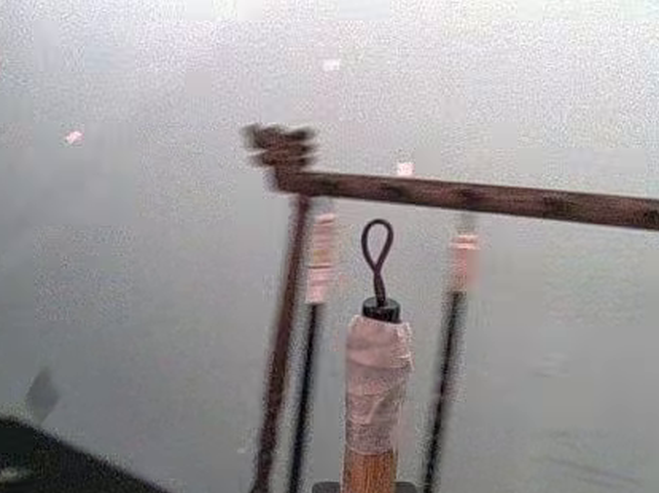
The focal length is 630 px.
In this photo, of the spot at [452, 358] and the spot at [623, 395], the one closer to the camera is the spot at [452, 358].
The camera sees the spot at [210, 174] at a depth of 24.7 inches.
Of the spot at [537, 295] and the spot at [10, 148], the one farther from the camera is the spot at [10, 148].
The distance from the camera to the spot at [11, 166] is 32.2 inches.
